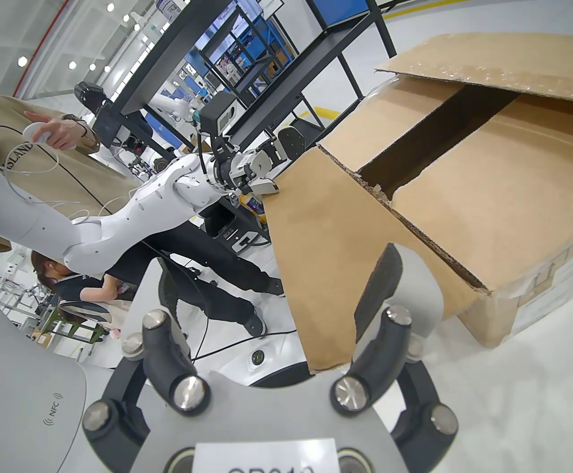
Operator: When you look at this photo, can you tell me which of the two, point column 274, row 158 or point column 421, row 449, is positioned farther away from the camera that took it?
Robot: point column 274, row 158
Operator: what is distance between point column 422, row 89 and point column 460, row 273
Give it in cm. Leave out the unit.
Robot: 23.5
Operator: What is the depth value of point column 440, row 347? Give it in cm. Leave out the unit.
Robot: 24.3
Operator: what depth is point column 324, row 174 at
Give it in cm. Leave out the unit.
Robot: 27.6
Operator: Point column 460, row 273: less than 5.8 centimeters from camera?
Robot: No.
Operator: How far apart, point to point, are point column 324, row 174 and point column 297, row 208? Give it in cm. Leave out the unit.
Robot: 5.8
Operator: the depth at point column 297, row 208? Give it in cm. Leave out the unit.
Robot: 27.0
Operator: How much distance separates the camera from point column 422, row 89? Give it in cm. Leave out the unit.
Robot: 24.2
